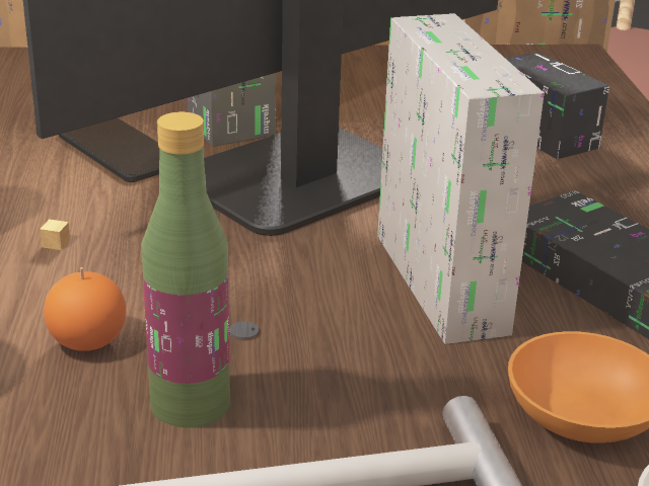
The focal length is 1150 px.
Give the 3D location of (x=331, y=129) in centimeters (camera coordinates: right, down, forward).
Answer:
(0.7, -11.5, 116.1)

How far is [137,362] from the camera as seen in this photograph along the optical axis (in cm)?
90.8

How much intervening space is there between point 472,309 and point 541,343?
67mm

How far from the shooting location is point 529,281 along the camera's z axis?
3.393 feet

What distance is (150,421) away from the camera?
0.84 meters

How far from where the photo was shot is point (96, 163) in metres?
1.22

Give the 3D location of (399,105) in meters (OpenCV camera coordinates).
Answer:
(0.064, -0.119, 0.993)

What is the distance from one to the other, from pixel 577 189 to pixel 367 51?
0.45 meters

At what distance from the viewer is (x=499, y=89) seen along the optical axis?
0.85 metres

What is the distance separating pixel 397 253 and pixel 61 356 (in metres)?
0.32

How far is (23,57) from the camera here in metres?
1.49

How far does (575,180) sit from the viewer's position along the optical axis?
47.87 inches

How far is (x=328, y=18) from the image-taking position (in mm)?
1098

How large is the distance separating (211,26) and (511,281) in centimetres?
35.9

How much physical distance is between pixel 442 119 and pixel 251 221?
270 millimetres

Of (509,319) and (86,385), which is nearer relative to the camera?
(86,385)

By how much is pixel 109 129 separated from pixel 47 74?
0.33 meters

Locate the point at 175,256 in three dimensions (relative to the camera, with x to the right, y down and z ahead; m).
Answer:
(-0.100, 0.009, 0.771)

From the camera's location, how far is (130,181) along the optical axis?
3.876 feet
